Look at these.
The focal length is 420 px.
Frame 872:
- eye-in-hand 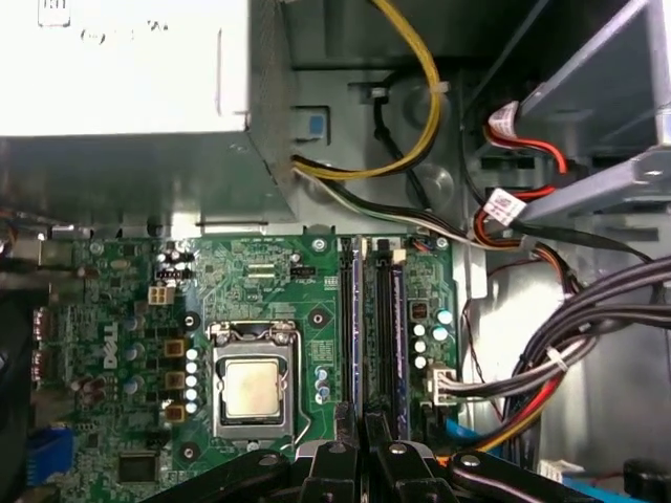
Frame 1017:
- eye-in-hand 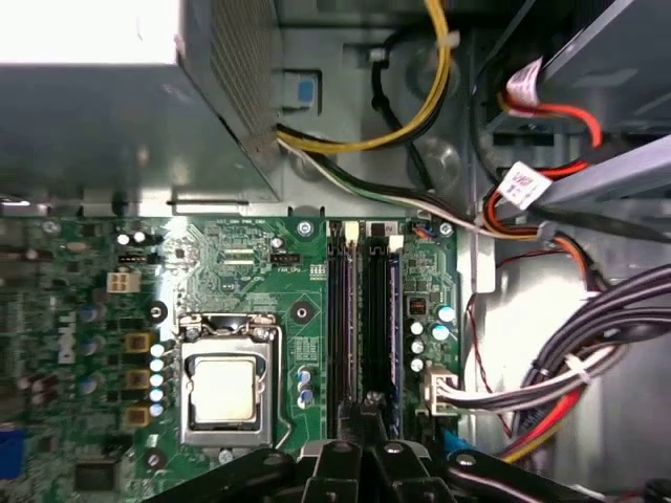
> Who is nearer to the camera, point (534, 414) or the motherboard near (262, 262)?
Point (534, 414)
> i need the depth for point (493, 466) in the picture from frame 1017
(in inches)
3.8 in
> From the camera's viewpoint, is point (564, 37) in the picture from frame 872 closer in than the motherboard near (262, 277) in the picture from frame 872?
Yes
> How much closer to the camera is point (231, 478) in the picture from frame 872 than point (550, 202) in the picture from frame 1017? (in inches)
2.0 in
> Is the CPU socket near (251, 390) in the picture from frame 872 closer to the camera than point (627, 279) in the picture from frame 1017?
No
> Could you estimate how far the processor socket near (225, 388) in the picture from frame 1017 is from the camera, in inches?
8.1 in
